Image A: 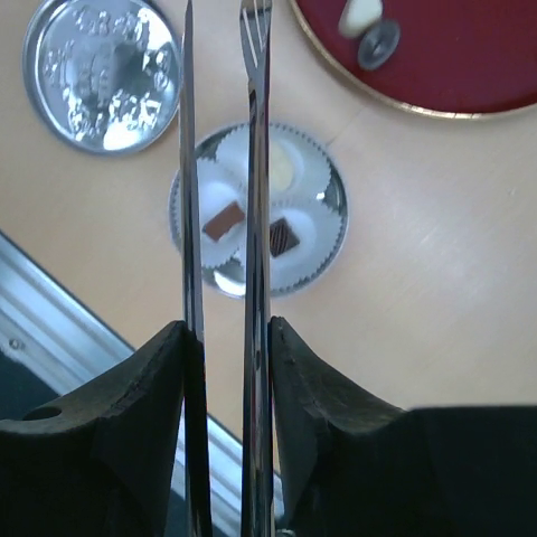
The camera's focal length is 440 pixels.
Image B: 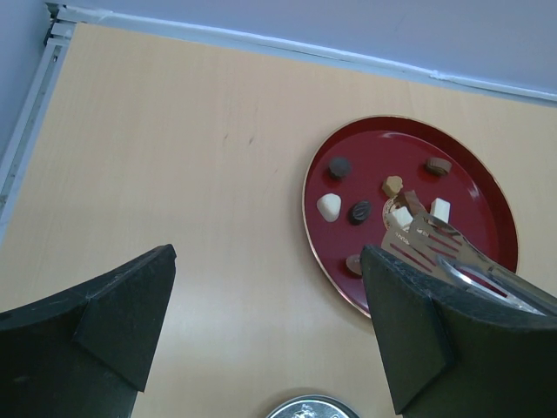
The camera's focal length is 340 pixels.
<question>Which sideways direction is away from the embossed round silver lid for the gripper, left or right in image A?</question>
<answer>right</answer>
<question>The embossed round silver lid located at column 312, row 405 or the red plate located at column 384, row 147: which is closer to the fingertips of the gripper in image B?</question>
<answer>the embossed round silver lid</answer>
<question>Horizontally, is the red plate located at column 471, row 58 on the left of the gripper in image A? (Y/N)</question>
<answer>N</answer>
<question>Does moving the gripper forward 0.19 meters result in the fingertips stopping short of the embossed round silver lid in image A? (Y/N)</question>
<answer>Y</answer>
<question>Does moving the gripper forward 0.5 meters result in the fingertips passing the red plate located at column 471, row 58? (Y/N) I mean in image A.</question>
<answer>Y</answer>
